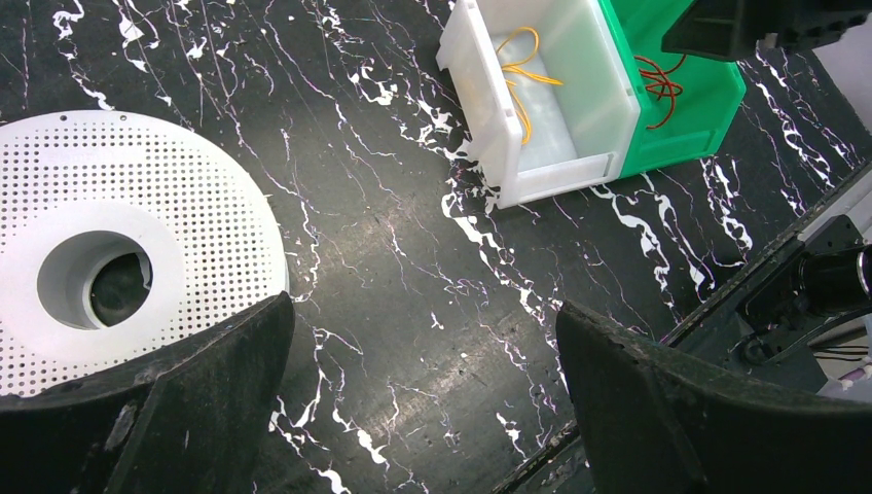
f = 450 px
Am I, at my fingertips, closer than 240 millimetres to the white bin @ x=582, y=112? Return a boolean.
false
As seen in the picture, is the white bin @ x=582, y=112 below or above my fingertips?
above
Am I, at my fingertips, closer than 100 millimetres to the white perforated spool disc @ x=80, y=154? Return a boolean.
false
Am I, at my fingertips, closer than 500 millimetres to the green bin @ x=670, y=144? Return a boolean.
true
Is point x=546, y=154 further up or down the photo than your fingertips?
up
